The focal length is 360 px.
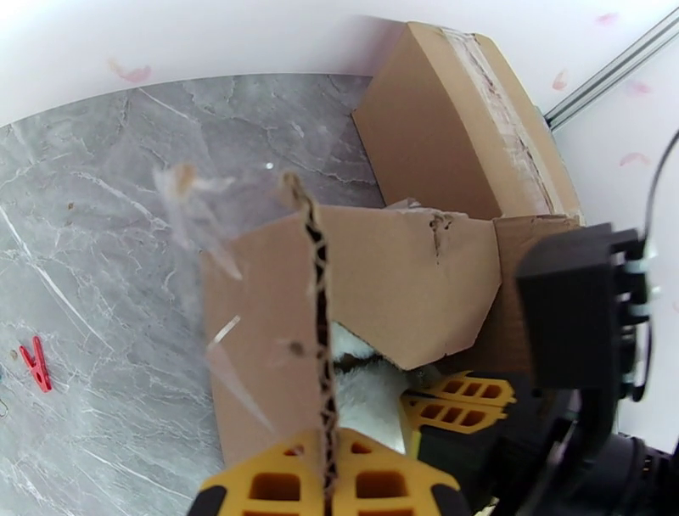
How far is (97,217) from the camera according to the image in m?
0.309

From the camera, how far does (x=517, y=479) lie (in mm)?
107

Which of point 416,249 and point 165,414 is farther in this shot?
point 165,414

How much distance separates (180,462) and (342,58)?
504mm

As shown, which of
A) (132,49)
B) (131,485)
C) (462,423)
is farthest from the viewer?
(132,49)

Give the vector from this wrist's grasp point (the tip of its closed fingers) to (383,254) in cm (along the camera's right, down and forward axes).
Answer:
(1.8, -5.3, 5.2)

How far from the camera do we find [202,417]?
0.296m

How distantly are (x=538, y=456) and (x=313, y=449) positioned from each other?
0.319 feet

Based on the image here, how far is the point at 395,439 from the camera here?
0.586 ft

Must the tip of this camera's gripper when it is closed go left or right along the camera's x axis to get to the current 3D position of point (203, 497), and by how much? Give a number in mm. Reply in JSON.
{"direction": "left", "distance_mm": 27}

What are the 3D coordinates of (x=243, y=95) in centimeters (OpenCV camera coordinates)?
(-10.8, -20.9, 39.3)

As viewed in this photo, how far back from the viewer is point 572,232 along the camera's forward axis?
0.102 meters

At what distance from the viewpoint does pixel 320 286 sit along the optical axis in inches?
2.42

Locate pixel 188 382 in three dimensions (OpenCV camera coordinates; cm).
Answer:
(-13.3, 10.8, 30.1)

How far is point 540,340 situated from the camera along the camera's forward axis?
9.5 cm

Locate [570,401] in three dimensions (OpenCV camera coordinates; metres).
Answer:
(0.107, 0.060, 0.122)

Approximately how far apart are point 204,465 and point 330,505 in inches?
11.46

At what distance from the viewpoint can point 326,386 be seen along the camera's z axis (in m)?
0.061

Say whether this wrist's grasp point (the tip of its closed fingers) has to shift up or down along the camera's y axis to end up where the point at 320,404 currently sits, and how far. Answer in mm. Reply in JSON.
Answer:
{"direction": "up", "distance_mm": 24}

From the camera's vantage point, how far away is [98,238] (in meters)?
0.305

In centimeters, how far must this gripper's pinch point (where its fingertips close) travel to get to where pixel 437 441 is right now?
6.9

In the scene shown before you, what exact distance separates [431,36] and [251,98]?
22.6 cm

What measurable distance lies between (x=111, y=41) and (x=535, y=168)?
0.453 meters

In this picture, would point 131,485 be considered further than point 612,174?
No

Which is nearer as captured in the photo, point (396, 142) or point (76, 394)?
point (76, 394)

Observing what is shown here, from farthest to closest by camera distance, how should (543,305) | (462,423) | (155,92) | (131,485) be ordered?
(155,92) → (131,485) → (462,423) → (543,305)

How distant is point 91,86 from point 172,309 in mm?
301
